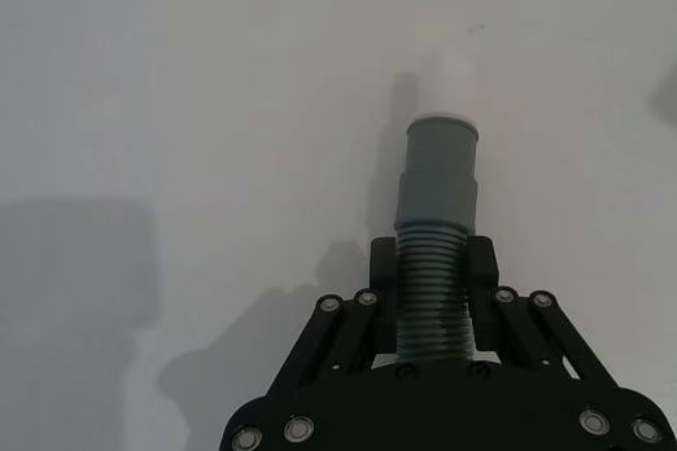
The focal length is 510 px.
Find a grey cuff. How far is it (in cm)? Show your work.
Location: (437, 160)
Opposite edges: (403, 170), (474, 175)
Apparent span = √((474 − 403)² + (175 − 170)²) = 71 px
True span ≈ 2.5 cm
Depth = focal length × true span / apparent span = 510 × 2.5 / 71 = 18.0 cm
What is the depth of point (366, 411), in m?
0.10
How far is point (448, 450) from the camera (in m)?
0.10
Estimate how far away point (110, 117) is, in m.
0.20
